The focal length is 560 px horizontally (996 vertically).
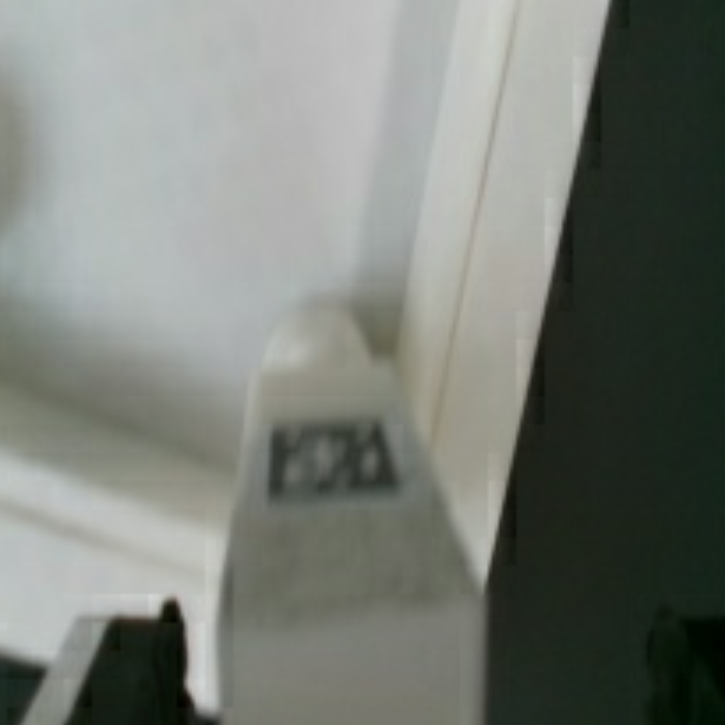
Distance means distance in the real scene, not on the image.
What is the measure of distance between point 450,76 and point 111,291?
94 millimetres

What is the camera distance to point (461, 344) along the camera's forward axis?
0.13 meters

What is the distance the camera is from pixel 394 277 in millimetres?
156

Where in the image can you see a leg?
(341,503)

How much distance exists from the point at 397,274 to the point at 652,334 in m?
0.08

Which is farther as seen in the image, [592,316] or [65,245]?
[592,316]

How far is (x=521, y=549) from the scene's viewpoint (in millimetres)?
175

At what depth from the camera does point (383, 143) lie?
15.0 cm

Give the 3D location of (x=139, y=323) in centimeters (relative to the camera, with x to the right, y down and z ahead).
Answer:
(-5.9, -0.6, 14.9)

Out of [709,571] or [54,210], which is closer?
[54,210]

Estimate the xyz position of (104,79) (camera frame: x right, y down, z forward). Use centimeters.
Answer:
(-6.3, -3.9, 14.0)

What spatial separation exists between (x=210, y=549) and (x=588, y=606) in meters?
0.12

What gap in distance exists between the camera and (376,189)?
0.498 ft

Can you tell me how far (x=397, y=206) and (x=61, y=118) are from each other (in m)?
0.09

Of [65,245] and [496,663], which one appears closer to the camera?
[65,245]

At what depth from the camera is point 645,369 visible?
0.563 ft

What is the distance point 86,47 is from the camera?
13.9 cm

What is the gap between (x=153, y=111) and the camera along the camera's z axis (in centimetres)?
14.2
